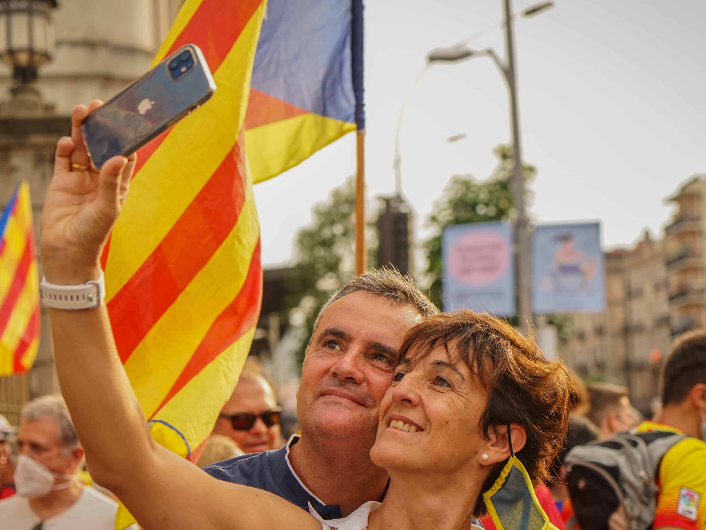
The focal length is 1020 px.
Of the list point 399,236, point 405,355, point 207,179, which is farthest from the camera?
point 399,236

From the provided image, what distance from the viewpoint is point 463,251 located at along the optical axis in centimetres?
1822

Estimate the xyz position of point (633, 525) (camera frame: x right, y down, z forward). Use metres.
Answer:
(1.16, 1.08, 4.21)

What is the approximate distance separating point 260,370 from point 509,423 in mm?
3488

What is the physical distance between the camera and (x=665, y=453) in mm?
4261

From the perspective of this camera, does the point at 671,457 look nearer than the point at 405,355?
No

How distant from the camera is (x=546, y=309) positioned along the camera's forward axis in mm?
16831

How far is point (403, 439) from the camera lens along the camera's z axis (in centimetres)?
236

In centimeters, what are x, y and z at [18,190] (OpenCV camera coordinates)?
(-307, -68, 931)

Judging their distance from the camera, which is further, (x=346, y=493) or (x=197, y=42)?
(x=197, y=42)

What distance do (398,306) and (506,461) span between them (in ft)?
1.80

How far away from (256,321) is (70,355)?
1.38 meters

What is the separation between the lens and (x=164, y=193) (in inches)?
123

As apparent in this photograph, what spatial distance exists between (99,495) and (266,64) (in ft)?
7.42

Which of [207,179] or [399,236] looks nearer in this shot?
[207,179]

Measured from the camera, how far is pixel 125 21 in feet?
55.5

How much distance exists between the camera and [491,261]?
1802 centimetres

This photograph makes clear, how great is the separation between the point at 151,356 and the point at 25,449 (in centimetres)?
231

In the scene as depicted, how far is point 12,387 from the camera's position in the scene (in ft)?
36.9

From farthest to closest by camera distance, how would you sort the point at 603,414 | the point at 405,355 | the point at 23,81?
the point at 23,81 > the point at 603,414 > the point at 405,355

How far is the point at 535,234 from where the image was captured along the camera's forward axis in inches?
655

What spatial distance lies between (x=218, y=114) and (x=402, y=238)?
439 inches

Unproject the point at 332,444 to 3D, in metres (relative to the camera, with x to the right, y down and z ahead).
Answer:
(-0.05, 0.47, 2.65)
